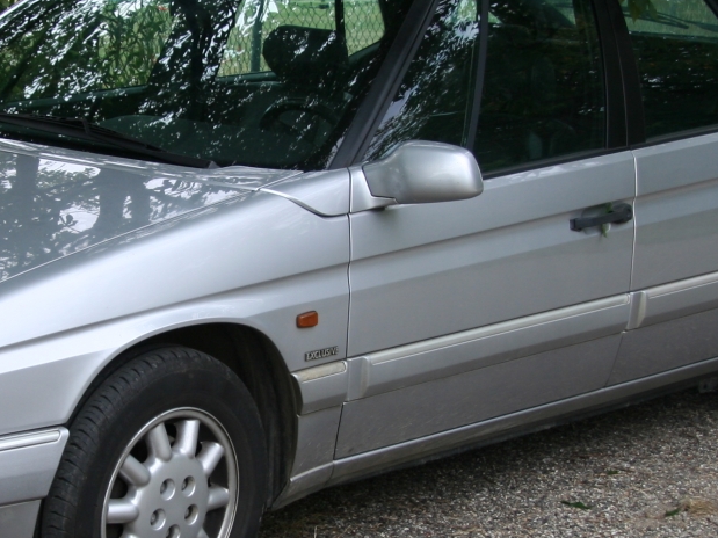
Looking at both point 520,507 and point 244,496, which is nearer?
point 244,496

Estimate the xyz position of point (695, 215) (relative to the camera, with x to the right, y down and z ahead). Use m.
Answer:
(0.97, -0.16, 4.87)

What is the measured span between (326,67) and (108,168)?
0.69 metres

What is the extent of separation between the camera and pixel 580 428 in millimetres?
5585

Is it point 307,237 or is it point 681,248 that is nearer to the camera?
point 307,237

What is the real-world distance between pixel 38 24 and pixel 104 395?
5.69 ft

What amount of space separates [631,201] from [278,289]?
135 centimetres

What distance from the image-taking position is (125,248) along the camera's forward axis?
134 inches

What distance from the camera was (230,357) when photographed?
381 centimetres

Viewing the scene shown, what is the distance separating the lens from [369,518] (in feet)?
15.1

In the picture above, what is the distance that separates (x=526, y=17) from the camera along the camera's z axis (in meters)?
4.57

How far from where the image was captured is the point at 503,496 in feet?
15.9

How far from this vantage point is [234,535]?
3762 mm

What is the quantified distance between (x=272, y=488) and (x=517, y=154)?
3.75 feet

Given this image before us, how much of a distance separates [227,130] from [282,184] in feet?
1.18

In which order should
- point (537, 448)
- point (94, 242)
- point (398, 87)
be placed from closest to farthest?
point (94, 242)
point (398, 87)
point (537, 448)

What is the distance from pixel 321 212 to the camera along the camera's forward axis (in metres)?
3.82

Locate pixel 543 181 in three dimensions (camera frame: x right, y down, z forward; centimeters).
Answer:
(49, -23, 440)

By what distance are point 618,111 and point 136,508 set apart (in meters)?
1.97

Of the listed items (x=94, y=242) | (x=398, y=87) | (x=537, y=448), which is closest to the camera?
(x=94, y=242)

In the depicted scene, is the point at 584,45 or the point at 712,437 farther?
the point at 712,437

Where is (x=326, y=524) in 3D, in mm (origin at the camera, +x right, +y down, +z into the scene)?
(-93, 722, 4537)

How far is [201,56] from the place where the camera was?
435 cm
